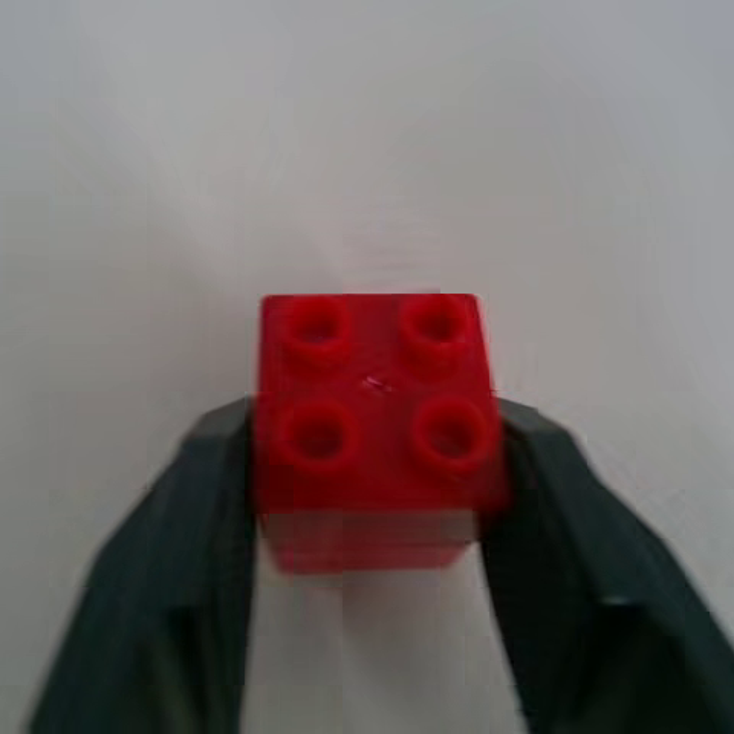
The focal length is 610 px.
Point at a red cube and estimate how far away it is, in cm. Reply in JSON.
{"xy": [373, 430], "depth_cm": 7.6}
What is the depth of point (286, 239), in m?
0.141
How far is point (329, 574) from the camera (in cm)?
9.6
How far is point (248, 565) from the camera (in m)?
0.080
